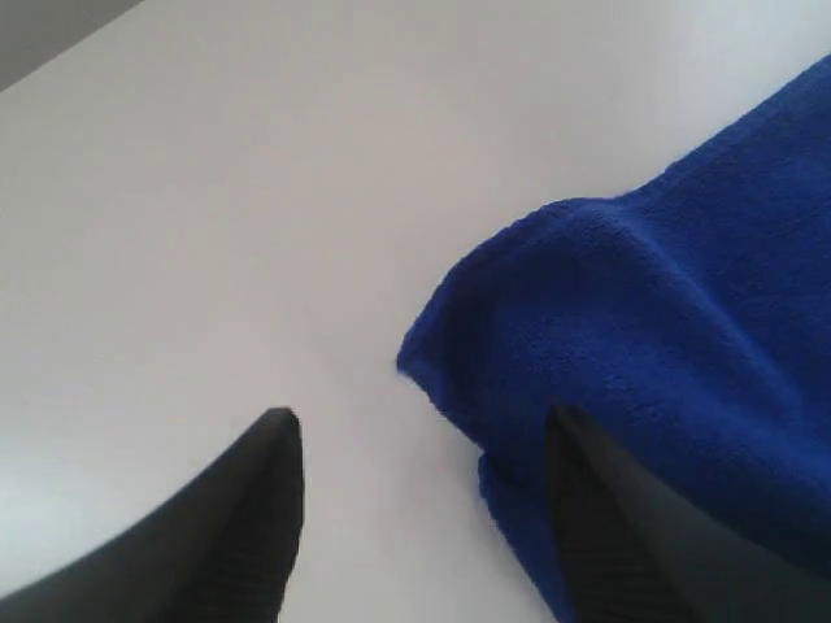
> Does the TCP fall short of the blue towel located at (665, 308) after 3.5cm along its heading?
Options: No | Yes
Yes
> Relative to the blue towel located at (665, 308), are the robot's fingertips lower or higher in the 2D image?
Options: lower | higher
lower
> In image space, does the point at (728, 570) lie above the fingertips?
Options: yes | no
no
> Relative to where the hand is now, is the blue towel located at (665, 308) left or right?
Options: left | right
right
